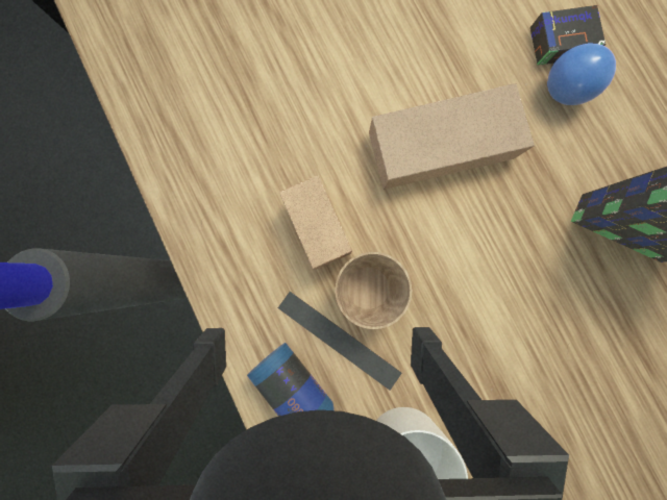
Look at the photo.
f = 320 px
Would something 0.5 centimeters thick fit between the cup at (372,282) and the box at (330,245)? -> Yes.
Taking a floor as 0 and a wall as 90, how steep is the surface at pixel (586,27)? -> 0°.
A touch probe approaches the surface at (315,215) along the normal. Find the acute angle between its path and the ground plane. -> 90°.
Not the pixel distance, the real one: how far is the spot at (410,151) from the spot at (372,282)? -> 16.5 centimeters.
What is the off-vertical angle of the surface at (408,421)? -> 4°.
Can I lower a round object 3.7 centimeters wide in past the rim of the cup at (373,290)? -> Yes.
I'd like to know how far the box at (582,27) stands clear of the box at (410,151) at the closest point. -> 7.4 centimeters.
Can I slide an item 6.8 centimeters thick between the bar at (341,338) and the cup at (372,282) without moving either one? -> No.
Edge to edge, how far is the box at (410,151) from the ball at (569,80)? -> 5.2 centimeters.
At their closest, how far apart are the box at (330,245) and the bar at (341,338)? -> 4.1 centimeters.
